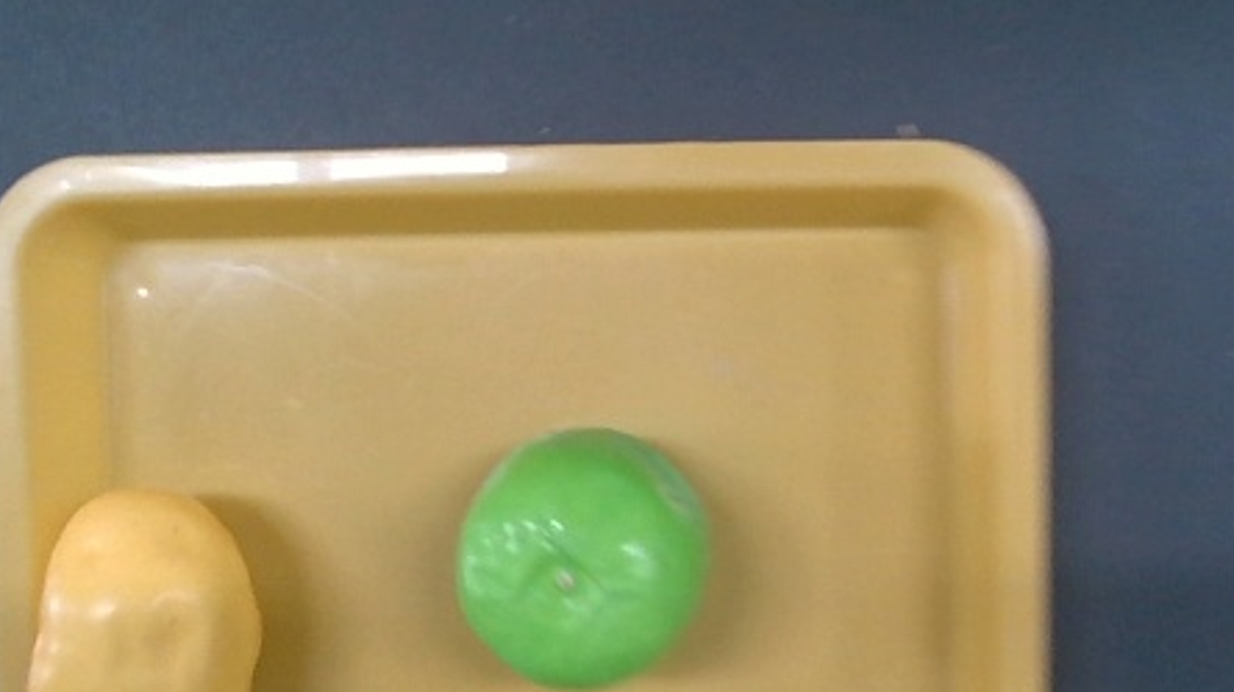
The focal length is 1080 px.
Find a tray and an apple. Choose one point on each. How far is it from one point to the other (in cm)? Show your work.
Tray: pixel (801, 337), depth ≈ 35.7 cm
Apple: pixel (585, 559), depth ≈ 30.2 cm
Difference across the image ≈ 9.3 cm
Depth difference = 35.7 - 30.2 = 5.5 cm
Straight-line distance = √(difference across the image² + depth difference²) = √(9.3² + 5.5²) = 10.8 cm
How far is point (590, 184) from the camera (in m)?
0.333
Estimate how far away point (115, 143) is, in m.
0.357
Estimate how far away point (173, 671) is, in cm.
30.8
